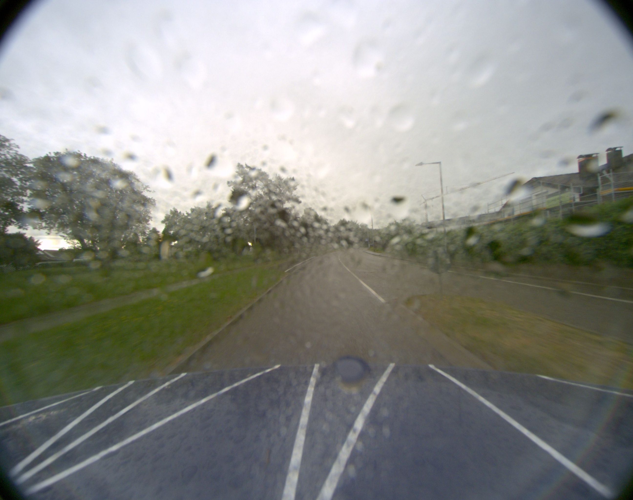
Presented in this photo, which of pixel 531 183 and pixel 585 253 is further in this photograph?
pixel 531 183

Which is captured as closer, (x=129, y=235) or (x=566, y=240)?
(x=566, y=240)

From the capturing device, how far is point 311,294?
820cm

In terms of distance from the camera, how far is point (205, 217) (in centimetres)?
3678

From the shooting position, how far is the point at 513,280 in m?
9.89

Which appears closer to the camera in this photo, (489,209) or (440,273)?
(440,273)

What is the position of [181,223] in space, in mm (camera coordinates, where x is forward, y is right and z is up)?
(36314, -22236, 4808)

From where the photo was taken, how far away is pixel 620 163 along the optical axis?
17499 millimetres

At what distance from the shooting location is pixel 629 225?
7681 millimetres

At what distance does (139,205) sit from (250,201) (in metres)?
11.4

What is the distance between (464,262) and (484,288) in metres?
9.25

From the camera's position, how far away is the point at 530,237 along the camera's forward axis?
1100 centimetres

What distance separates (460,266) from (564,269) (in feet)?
18.2

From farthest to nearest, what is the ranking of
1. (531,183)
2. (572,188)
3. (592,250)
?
(531,183), (572,188), (592,250)

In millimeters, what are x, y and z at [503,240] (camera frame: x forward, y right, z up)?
(12817, 10722, 690)

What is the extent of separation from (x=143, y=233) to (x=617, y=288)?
3598cm

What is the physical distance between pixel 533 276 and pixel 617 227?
2957 mm

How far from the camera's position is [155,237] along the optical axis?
70.8 meters

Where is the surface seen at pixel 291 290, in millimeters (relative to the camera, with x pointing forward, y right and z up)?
(9052, -1057, -1557)

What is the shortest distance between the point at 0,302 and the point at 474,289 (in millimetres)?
14334

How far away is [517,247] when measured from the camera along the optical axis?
1164cm

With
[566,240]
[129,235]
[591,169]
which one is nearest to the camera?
[566,240]

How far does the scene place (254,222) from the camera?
28018 mm
